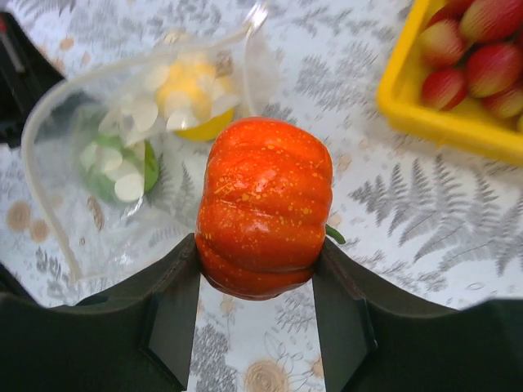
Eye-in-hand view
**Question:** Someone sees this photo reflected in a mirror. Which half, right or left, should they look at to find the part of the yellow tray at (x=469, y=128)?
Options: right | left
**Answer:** left

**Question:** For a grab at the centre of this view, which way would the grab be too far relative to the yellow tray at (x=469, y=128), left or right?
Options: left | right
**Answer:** left

